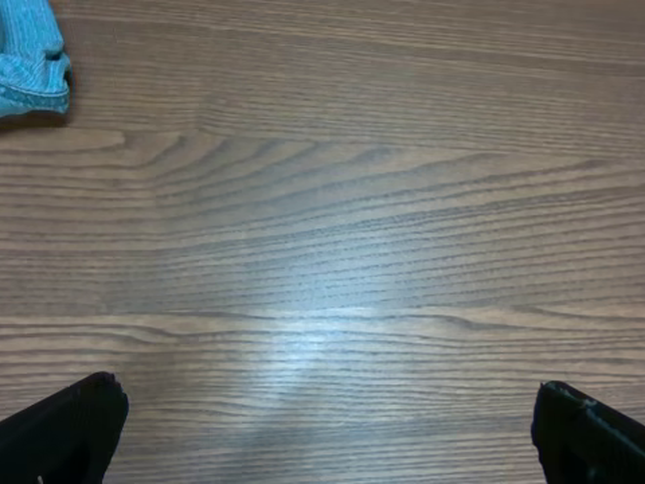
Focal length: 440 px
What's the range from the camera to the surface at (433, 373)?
0.287 m.
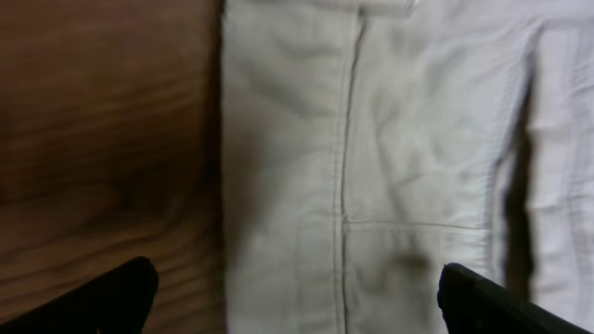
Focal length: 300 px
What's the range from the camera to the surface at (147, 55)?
0.109 m.
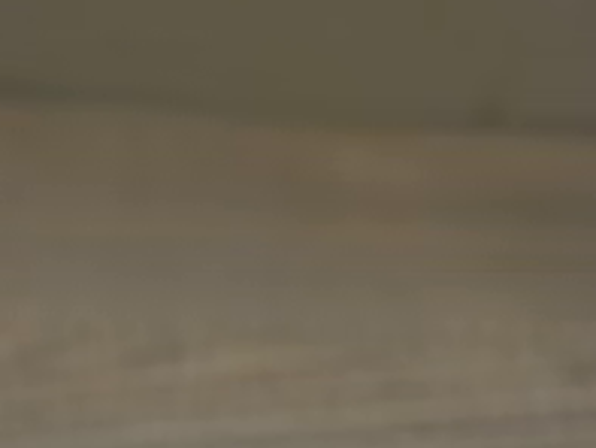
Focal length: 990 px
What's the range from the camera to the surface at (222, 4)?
0.595 m.
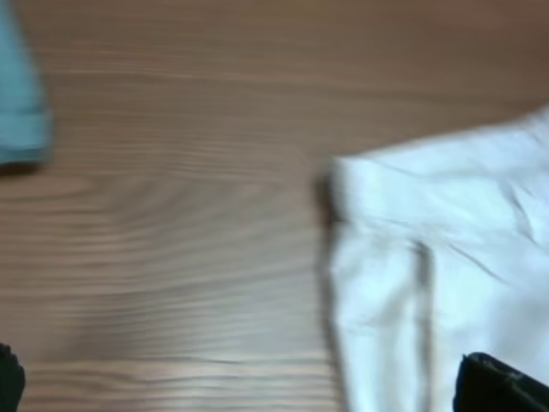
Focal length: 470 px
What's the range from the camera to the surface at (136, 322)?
0.286 m.
